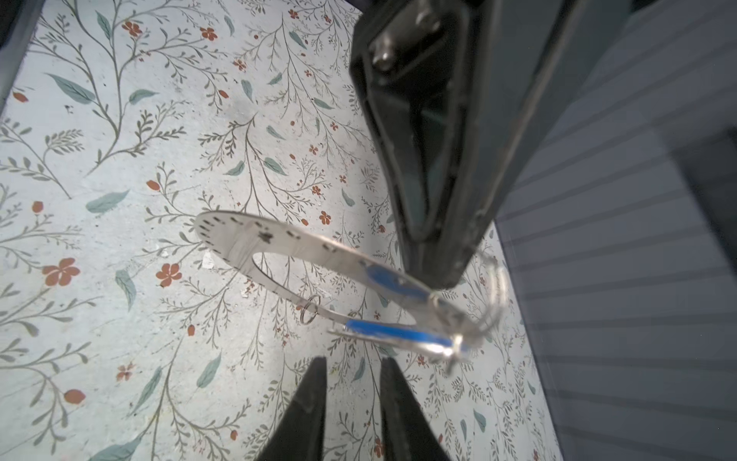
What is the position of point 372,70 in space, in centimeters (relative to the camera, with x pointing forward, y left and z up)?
(8.7, -0.6, 4.9)

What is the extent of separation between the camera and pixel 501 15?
0.165 feet

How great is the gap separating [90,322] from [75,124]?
0.155 meters

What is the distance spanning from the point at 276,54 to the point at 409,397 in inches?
16.74

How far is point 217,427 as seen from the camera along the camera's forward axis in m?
0.206

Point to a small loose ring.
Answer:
(310, 309)

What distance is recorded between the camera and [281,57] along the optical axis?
1.232ft

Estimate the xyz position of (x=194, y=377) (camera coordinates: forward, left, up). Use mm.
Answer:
(208, 129, -115)

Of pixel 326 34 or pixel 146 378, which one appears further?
pixel 326 34

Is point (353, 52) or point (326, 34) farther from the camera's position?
point (326, 34)

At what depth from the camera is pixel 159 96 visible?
263mm

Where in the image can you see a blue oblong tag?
(394, 332)

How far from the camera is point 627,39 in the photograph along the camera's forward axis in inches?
18.24

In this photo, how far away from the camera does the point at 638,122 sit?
441 mm

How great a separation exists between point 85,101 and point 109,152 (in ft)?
0.160

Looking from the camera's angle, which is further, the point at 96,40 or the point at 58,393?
the point at 96,40

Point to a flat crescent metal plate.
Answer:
(255, 243)

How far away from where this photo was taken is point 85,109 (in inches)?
8.81

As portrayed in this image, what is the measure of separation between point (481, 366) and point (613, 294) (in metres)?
0.270

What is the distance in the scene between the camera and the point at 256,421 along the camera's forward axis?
8.73 inches
